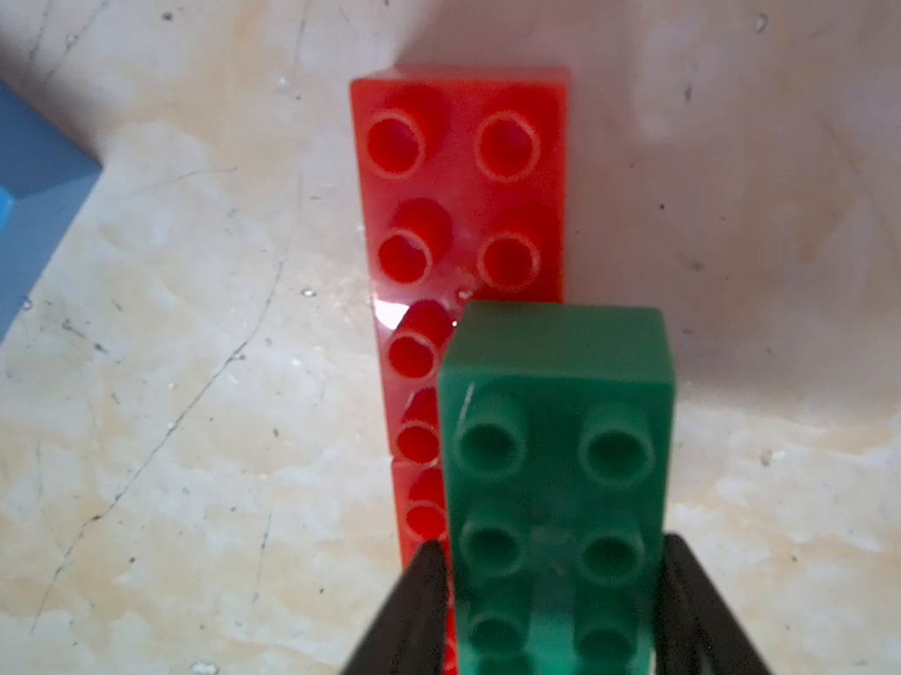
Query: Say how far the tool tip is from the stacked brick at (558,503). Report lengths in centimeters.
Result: Approx. 2.0 cm
